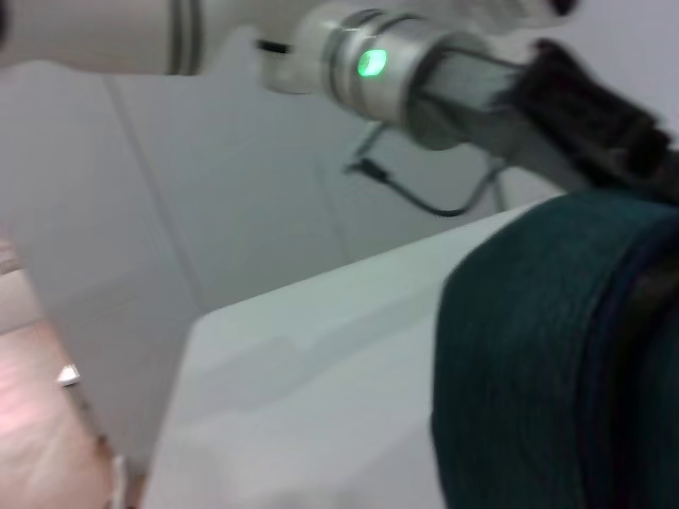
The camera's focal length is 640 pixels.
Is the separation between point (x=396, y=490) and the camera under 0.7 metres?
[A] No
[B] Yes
B
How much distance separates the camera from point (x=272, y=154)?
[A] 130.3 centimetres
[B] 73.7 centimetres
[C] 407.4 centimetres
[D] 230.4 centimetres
A
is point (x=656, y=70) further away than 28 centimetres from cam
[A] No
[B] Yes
B
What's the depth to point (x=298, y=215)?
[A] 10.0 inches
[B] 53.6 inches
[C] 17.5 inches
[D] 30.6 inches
B
